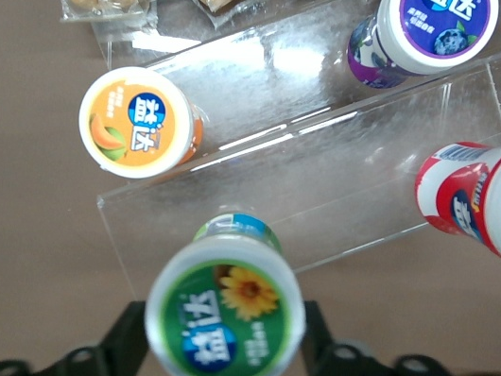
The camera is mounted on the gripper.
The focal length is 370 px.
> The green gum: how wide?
Approximately 5.6cm
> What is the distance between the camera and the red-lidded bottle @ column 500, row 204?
Approximately 13.1cm
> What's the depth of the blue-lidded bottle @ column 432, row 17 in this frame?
Approximately 17.5cm
